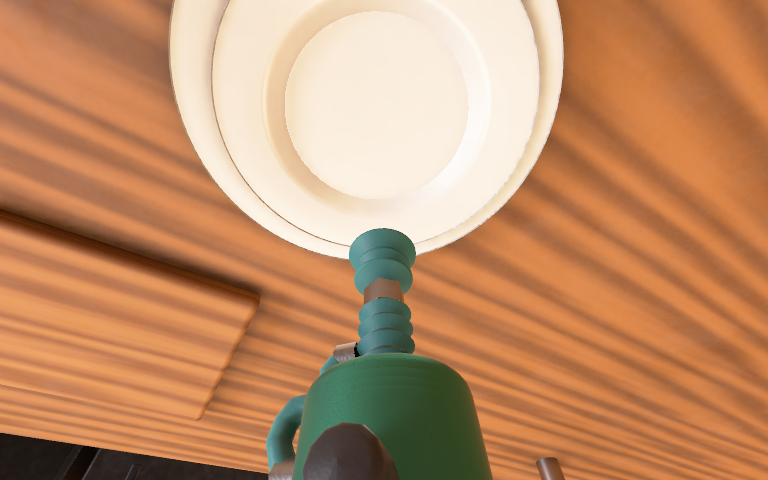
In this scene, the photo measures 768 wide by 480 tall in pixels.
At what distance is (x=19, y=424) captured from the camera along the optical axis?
0.53 m

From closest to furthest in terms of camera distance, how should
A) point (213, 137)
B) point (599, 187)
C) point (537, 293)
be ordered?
point (213, 137), point (599, 187), point (537, 293)

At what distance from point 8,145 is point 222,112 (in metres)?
0.18

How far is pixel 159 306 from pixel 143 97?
20.7 centimetres

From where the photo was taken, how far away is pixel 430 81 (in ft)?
0.75

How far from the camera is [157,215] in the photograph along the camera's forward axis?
0.30 meters

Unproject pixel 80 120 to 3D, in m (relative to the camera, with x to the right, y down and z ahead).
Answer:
(-0.225, -0.088, 0.248)

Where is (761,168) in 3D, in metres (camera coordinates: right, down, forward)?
(0.326, -0.062, 0.289)

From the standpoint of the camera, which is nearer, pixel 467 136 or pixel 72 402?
pixel 467 136

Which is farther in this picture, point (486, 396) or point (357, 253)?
point (486, 396)

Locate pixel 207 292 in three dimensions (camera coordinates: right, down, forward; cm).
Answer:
(-17.6, 5.2, 33.4)

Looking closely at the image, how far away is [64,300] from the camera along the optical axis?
0.33m

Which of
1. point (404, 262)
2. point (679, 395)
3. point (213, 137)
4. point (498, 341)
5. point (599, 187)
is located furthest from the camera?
point (679, 395)

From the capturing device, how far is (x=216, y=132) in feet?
0.78

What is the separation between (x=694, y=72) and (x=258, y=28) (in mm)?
300

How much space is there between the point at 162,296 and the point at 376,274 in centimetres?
31.7

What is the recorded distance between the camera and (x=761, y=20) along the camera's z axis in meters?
0.22

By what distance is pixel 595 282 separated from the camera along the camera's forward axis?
370 millimetres

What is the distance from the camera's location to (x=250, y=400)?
0.51 m

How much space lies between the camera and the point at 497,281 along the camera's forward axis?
364mm

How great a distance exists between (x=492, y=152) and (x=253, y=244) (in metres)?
0.23

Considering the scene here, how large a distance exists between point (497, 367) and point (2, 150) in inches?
22.05
